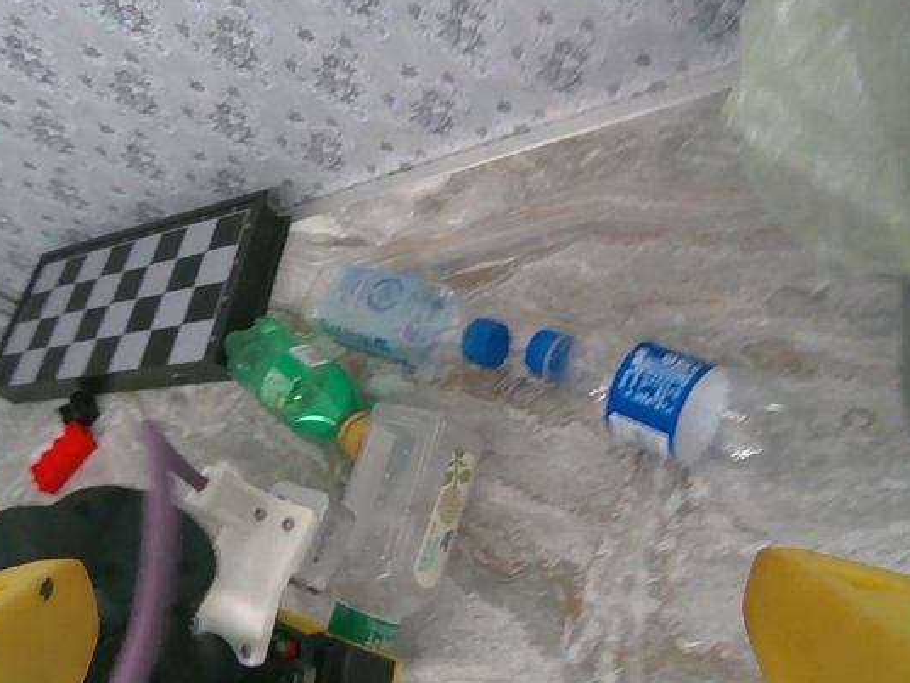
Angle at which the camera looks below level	51 deg
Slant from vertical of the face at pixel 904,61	26 deg
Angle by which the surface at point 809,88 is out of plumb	45 deg
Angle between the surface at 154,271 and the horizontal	0 deg
